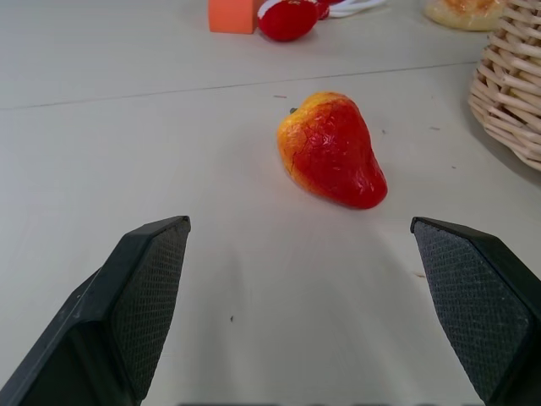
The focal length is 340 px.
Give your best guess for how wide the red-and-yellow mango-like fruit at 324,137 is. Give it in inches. About 2.0 inches
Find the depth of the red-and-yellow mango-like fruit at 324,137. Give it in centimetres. About 17.9 centimetres
